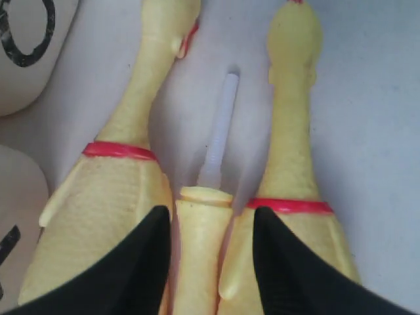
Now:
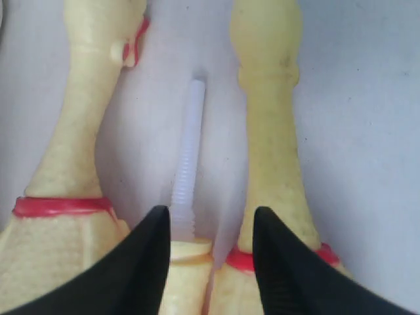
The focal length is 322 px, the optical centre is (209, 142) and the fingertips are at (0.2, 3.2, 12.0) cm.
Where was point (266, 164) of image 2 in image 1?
[285, 136]
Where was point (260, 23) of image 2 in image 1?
[292, 34]
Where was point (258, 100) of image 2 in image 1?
[284, 90]
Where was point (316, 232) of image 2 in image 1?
[318, 189]
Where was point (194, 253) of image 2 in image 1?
[220, 199]
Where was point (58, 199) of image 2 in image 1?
[123, 145]
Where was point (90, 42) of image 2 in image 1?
[158, 34]
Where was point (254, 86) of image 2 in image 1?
[281, 80]
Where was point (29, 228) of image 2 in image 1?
[100, 163]
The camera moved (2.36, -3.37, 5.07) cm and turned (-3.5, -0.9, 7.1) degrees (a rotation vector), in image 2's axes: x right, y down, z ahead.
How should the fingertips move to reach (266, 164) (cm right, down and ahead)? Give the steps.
In image 1: (285, 136)
Lens distortion: small
Without the rotation = (285, 136) rotated by (3.5, 0.9, -7.1) degrees = (288, 107)
Shift in y = 107 - 164 = -57 px
Pixels from centre = 107 - 142 = -35 px
Depth = (focal length · move down - pixels from centre · move ahead) / shift = (322 · (-3.37) - (-35) · 5.07) / (-57) = (-1085.14 - (-177.45)) / (-57) = -907.69 / (-57) = 15.9 cm
Right of the camera = (x - centre x) · depth / focal length = (266 - 209) · 15.9 / 322 = 2.8 cm
Down from the camera = (y - centre y) · depth / focal length = (164 - 142) · 15.9 / 322 = 1.1 cm
Offset = (right, down, depth) - fingertips = (2.8, 1.1, 15.9) - (0.2, 3.2, 12.0) = (2.6, -2.1, 3.9) cm
If I closed now, would that point be between the fingertips? no
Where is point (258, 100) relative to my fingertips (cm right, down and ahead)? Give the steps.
In image 1: (284, 90)
Lens distortion: small
Without the rotation = (284, 90) rotated by (3.5, 0.9, -7.1) degrees = (282, 60)
Shift in y = 60 - 100 = -40 px
Pixels from centre = 60 - 142 = -82 px
Depth = (focal length · move down - pixels from centre · move ahead) / shift = (322 · (-3.37) - (-82) · 5.07) / (-40) = (-1085.14 - (-415.74)) / (-40) = -669.4 / (-40) = 16.7 cm
Right of the camera = (x - centre x) · depth / focal length = (258 - 209) · 16.7 / 322 = 2.5 cm
Down from the camera = (y - centre y) · depth / focal length = (100 - 142) · 16.7 / 322 = -2.2 cm
Offset = (right, down, depth) - fingertips = (2.5, -2.2, 16.7) - (0.2, 3.2, 12.0) = (2.3, -5.4, 4.7) cm
If I closed now, would that point be between the fingertips? no
